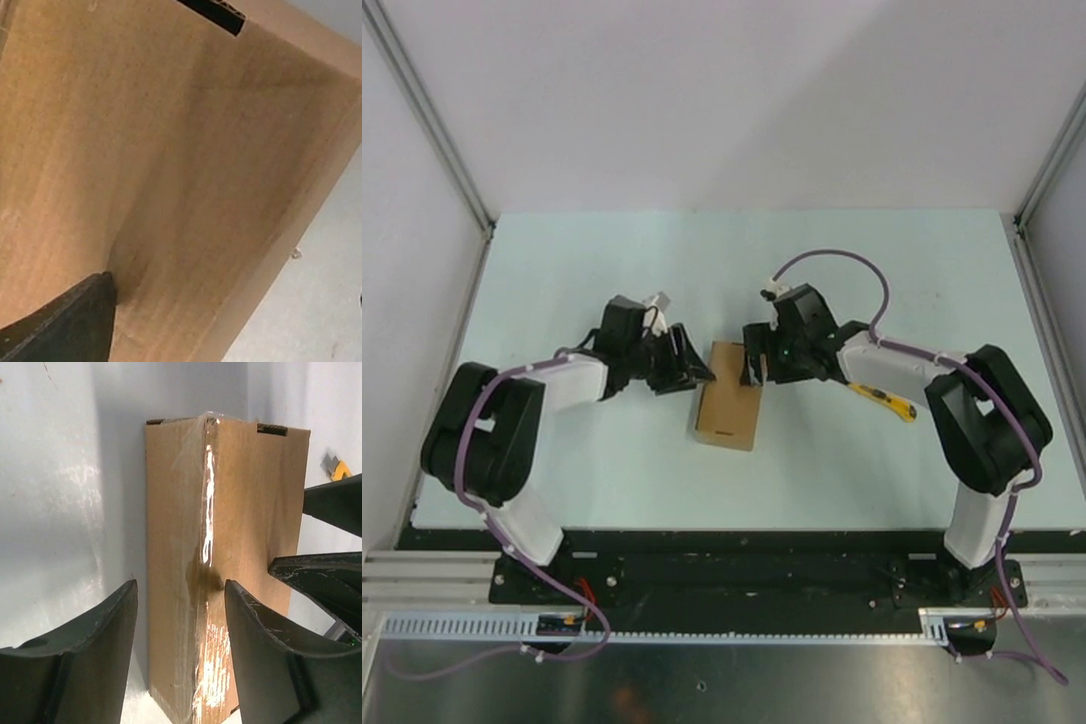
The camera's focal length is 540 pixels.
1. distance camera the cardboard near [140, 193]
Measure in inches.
5.9 inches
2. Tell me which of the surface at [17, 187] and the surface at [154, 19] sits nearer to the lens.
the surface at [154, 19]
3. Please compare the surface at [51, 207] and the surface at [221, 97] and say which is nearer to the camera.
the surface at [221, 97]
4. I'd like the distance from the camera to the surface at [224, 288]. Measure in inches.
5.8 inches
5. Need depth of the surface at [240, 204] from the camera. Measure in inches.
5.4 inches
